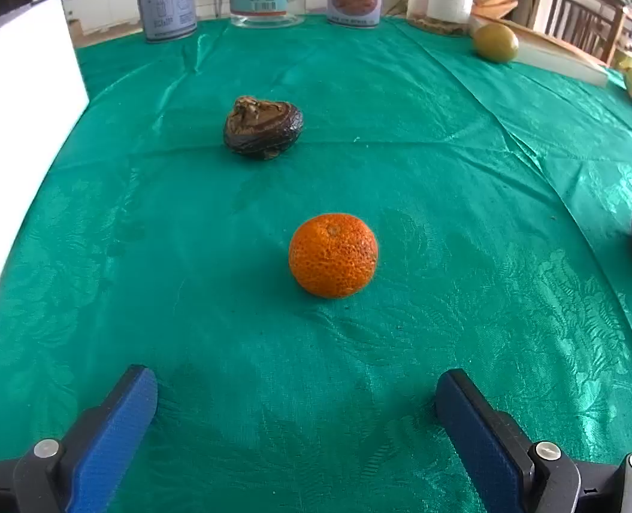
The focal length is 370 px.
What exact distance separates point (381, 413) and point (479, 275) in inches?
2.91

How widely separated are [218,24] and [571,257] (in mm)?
423

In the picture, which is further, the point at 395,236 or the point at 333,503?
the point at 395,236

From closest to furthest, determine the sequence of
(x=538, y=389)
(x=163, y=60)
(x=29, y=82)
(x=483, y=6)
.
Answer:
(x=538, y=389) → (x=29, y=82) → (x=163, y=60) → (x=483, y=6)

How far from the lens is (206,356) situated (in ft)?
0.386

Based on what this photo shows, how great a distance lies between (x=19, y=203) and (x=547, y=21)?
8.386ft

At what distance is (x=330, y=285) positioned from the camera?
124 mm

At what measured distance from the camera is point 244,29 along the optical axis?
347 mm

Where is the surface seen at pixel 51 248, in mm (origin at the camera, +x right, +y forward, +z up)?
(-126, 144, 5)

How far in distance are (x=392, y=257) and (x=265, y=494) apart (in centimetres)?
10.1

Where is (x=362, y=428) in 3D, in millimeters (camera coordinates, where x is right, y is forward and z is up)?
(15, 105, -53)

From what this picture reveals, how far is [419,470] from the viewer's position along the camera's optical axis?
97mm

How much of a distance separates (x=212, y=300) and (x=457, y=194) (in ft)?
0.424

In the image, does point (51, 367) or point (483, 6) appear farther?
point (483, 6)

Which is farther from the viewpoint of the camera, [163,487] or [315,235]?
[315,235]

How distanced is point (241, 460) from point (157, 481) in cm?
2.8

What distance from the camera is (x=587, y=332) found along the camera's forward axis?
0.423ft

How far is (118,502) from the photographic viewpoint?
0.270ft

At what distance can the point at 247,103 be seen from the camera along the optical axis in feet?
0.565

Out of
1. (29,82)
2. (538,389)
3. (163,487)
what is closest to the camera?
(163,487)

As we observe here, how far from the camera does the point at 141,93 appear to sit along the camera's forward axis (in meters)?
0.242

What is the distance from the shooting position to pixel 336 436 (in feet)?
0.339

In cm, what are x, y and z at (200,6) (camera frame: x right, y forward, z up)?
(-73.7, 198.0, 168.9)
